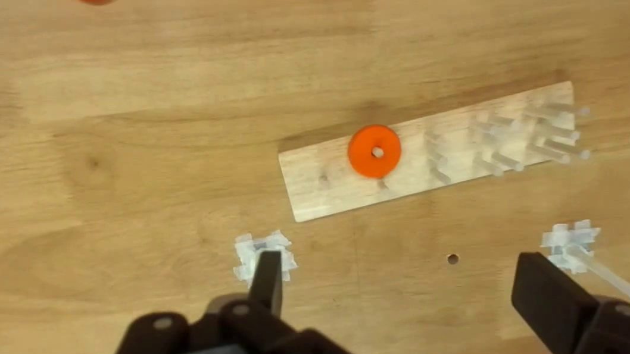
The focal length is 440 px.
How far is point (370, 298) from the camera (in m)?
0.359
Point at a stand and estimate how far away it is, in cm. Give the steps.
Location: (309, 194)
Opposite edges: (287, 191), (574, 120)
Apparent size = sqrt((574 - 287)^2 + (191 - 120)^2) = 296 px
Real size: about 21.3 cm
Depth = focal length * real size / apparent size = 440 * 21.3 / 296 = 31.7 cm
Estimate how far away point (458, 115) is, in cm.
31.0
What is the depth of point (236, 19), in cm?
28.7
